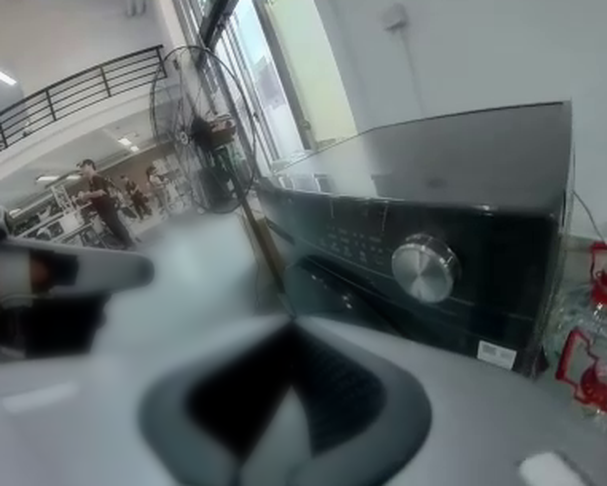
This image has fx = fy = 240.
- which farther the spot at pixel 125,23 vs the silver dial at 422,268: the spot at pixel 125,23
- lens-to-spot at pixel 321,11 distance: 84 cm
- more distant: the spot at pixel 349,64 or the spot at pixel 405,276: the spot at pixel 349,64
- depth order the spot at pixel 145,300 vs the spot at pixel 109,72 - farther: the spot at pixel 109,72
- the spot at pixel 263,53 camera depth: 187 cm
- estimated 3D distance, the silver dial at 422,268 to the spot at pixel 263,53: 254 cm
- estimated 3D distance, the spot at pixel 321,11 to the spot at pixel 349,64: 32 cm
